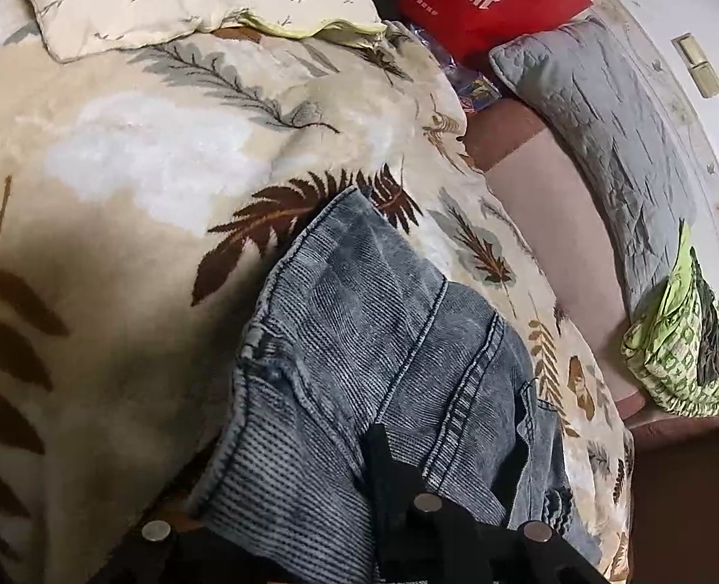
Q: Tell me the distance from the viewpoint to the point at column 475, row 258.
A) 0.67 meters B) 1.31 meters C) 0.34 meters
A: C
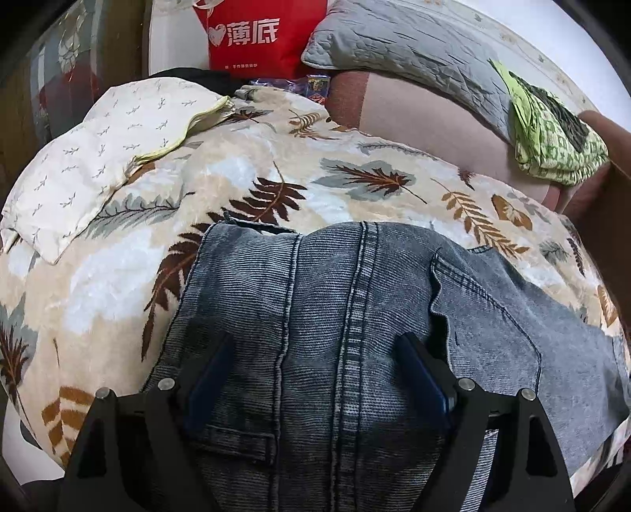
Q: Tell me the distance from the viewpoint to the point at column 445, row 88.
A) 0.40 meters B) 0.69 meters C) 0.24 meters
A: A
